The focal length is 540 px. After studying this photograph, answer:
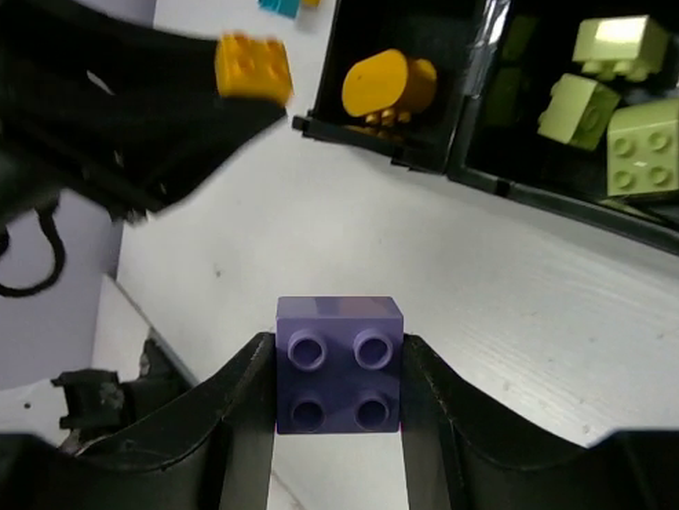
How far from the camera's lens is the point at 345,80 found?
399 mm

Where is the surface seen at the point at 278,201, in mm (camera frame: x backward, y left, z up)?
(-518, 57, 50)

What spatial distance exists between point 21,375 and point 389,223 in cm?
72.9

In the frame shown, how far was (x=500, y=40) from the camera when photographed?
0.840 ft

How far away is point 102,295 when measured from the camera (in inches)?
34.29

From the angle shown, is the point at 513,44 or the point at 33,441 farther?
the point at 513,44

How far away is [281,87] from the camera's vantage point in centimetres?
25.7

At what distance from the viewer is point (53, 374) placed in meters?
0.882

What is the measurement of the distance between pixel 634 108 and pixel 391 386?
0.218m

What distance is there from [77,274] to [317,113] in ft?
1.978

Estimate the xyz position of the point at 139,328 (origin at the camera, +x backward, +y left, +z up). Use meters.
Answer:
(-0.757, 0.280, -0.103)

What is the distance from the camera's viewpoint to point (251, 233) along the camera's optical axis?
0.553 meters

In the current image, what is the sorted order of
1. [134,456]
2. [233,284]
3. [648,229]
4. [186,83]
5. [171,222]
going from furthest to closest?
1. [171,222]
2. [233,284]
3. [186,83]
4. [648,229]
5. [134,456]

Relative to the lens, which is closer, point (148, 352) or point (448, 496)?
point (448, 496)

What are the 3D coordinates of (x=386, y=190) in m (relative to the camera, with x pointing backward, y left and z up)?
(-0.416, -0.036, 0.049)

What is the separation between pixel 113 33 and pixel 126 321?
61.5 cm

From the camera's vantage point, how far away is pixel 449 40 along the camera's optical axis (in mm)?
370

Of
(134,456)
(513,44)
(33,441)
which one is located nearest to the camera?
(33,441)

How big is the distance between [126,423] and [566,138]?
1.739ft

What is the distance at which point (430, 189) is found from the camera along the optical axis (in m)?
0.384

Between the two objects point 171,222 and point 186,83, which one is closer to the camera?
point 186,83

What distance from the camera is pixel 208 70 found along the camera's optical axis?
278 millimetres

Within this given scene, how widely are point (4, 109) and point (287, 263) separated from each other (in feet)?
1.043
